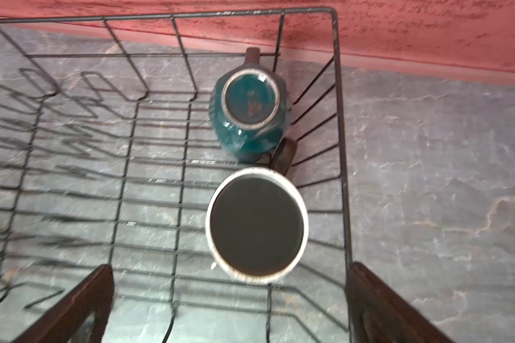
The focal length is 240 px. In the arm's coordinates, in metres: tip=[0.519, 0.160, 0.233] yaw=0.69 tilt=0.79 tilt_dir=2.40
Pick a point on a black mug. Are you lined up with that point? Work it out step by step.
Black mug: pixel (256, 226)
Where the gripper would land if lowered straight down: (240, 253)
Offset right in the picture ≈ 0.013 m
Offset up in the picture ≈ 0.019 m
Picture right, in the arm's axes = (cos(yaw), sin(yaw)) = (cos(0.69), sin(0.69)) = (0.771, 0.637)
Picture up, in the arm's axes = (-sin(yaw), cos(yaw)) = (-0.637, 0.771)
Move = offset right × picture right + offset up × picture up = 0.013 × (0.771, 0.637) + 0.019 × (-0.637, 0.771) = (-0.002, 0.023) m
Goal = tip + move = (0.519, 0.160) + (-0.002, 0.023) = (0.517, 0.183) m
Length of the move = √((-0.002)² + 0.023²) = 0.023 m
Lined up (within 0.02 m)? 0.023 ≥ 0.02, so no
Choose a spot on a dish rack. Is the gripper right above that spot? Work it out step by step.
Dish rack: pixel (340, 120)
Where the gripper would land if lowered straight down: (240, 253)
Offset right in the picture ≈ 0.087 m
Offset up in the picture ≈ 0.098 m
Picture right, in the arm's axes = (cos(yaw), sin(yaw)) = (cos(0.69), sin(0.69)) = (0.771, 0.637)
Picture up, in the arm's axes = (-sin(yaw), cos(yaw)) = (-0.637, 0.771)
Move = offset right × picture right + offset up × picture up = 0.087 × (0.771, 0.637) + 0.098 × (-0.637, 0.771) = (0.005, 0.131) m
Goal = tip + move = (0.519, 0.160) + (0.005, 0.131) = (0.524, 0.291) m
Length of the move = √(0.005² + 0.131²) = 0.131 m
Lined up (within 0.02 m)? 0.131 ≥ 0.02, so no
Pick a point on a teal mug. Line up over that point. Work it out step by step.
Teal mug: pixel (248, 108)
Where the gripper would land if lowered straight down: (240, 253)
Offset right in the picture ≈ 0.010 m
Offset up in the picture ≈ 0.103 m
Picture right, in the arm's axes = (cos(yaw), sin(yaw)) = (cos(0.69), sin(0.69)) = (0.771, 0.637)
Picture up, in the arm's axes = (-sin(yaw), cos(yaw)) = (-0.637, 0.771)
Move = offset right × picture right + offset up × picture up = 0.010 × (0.771, 0.637) + 0.103 × (-0.637, 0.771) = (-0.058, 0.086) m
Goal = tip + move = (0.519, 0.160) + (-0.058, 0.086) = (0.461, 0.246) m
Length of the move = √((-0.058)² + 0.086²) = 0.104 m
Already lined up (within 0.02 m)? 0.104 ≥ 0.02, so no
